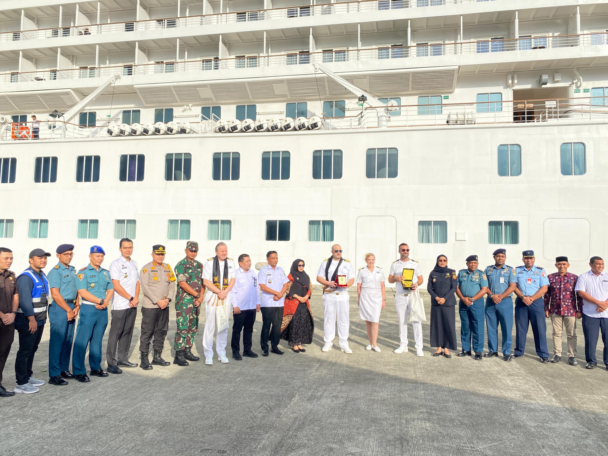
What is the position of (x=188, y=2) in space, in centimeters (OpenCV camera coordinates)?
(-511, -996, 1911)

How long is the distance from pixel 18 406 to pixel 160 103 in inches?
636

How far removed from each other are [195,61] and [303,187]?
24.7ft

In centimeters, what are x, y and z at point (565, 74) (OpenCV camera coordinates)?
(964, -564, 1594)

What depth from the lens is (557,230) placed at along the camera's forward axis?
1342 centimetres

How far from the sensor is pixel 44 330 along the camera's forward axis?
29.0ft

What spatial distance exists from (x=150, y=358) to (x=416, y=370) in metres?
4.11

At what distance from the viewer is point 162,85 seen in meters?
17.7

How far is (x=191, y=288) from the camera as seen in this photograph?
248 inches

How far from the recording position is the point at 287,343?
306 inches

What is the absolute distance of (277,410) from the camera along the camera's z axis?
14.8ft

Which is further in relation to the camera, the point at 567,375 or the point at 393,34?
the point at 393,34

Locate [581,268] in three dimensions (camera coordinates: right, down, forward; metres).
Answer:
(8.37, 1.24, 13.05)

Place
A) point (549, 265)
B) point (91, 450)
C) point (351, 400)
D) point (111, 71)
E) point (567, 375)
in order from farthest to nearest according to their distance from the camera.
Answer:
point (111, 71), point (549, 265), point (567, 375), point (351, 400), point (91, 450)

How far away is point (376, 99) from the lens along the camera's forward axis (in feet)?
53.5

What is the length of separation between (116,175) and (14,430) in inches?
565

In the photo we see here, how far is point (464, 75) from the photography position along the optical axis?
16.6 meters

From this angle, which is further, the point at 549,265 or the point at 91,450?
the point at 549,265

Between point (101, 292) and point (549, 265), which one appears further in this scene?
point (549, 265)

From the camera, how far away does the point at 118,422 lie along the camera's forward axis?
13.6 feet

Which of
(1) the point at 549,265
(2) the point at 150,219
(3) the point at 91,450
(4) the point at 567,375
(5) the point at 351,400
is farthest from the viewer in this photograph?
(2) the point at 150,219

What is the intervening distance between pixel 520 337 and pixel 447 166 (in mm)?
8455

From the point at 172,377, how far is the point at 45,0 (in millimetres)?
20833
